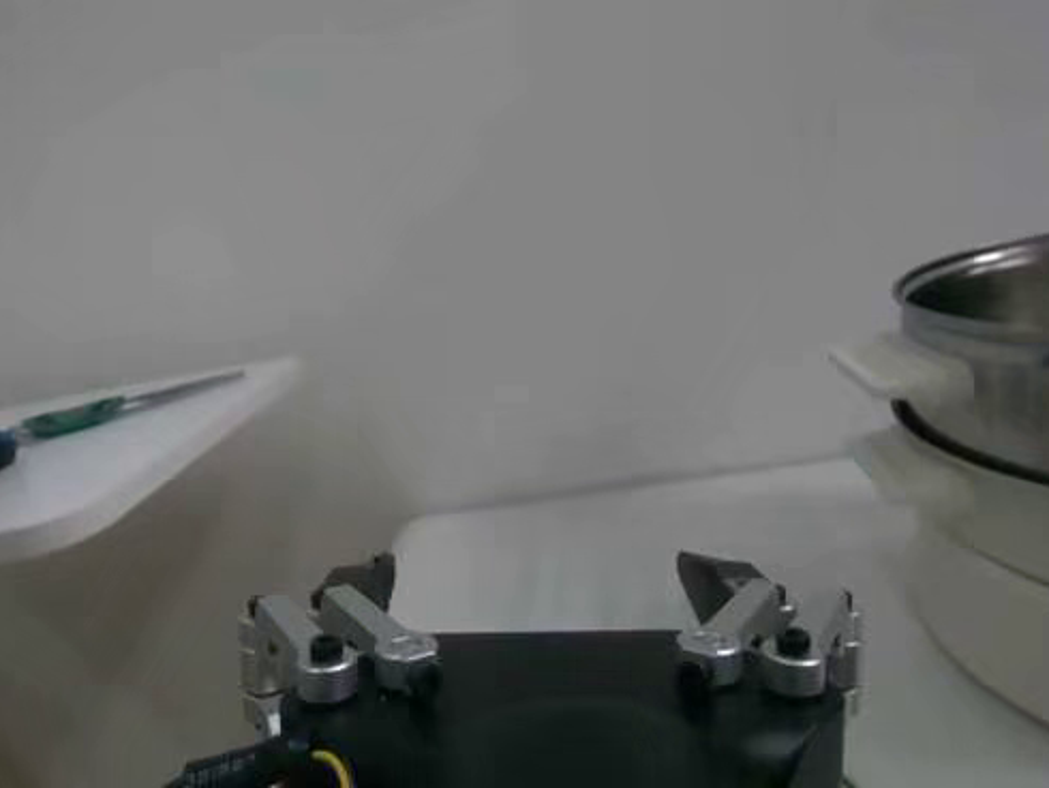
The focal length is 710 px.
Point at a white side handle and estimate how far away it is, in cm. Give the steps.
Location: (902, 371)
Edge pixels: (828, 357), (972, 380)
Apparent size = √((972 - 828)² + (380 - 357)²) = 146 px
Real size ≈ 7.8 cm
Distance from the camera = focal length · real size / apparent size = 710 · 7.8 / 146 = 37.9 cm
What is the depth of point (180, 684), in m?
0.89
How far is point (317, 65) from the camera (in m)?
0.63
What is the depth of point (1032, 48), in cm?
59.0
